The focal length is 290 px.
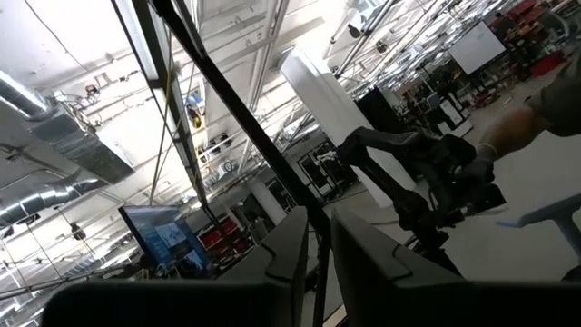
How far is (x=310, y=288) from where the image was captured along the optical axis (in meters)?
1.171

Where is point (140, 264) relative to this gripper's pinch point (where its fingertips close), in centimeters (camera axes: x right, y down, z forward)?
(-59.3, 35.6, 100.2)

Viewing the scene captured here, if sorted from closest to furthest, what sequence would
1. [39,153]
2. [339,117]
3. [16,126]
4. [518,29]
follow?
[16,126]
[39,153]
[339,117]
[518,29]

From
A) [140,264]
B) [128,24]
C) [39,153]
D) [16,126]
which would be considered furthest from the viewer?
[39,153]

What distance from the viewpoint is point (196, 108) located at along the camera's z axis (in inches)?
155.71

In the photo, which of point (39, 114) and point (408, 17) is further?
point (408, 17)

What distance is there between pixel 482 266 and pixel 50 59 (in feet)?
11.579

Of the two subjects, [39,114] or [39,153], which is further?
[39,153]

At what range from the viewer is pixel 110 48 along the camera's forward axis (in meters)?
2.545

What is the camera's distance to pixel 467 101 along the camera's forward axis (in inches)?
188.09

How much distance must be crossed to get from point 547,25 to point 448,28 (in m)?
1.303

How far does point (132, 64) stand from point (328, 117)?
8.065ft

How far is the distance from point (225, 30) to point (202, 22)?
31.5 cm

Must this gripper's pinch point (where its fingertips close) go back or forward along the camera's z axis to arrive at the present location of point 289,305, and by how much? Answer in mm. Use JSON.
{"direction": "back", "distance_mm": 54}

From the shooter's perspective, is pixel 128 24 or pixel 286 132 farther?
pixel 286 132

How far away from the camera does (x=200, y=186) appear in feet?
16.353

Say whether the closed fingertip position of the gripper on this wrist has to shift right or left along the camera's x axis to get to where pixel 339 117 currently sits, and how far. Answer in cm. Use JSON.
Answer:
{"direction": "right", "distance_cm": 63.3}

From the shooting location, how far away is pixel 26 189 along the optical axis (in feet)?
10.744

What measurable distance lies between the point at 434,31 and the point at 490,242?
13.201ft

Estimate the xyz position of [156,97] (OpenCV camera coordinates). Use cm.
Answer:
(-102.9, -51.8, 220.5)

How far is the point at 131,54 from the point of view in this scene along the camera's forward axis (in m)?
2.705

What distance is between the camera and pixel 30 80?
7.658 feet

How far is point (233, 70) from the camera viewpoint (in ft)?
12.586

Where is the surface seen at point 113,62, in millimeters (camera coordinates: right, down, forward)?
(-1638, -946, 2648)

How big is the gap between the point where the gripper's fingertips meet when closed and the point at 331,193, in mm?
5191

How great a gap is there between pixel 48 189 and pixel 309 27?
3873mm

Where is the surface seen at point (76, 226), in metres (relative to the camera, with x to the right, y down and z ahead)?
(-3.436, 0.955, 4.616)
